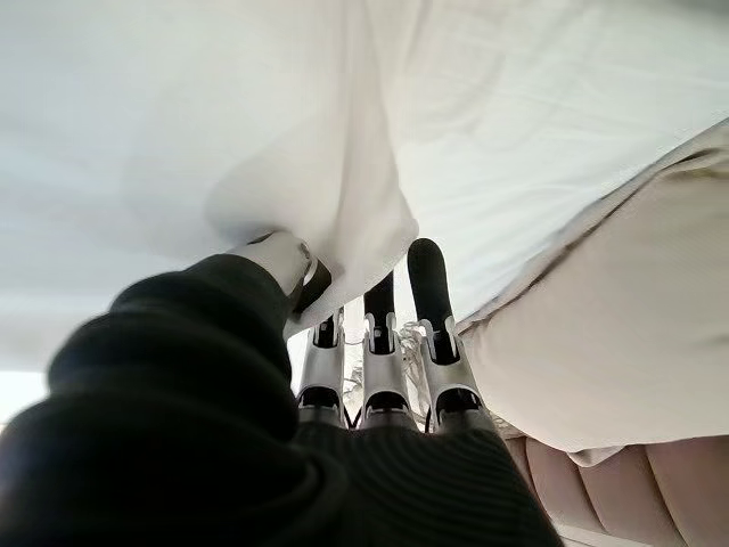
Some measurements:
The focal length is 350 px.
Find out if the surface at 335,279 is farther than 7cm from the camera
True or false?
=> true
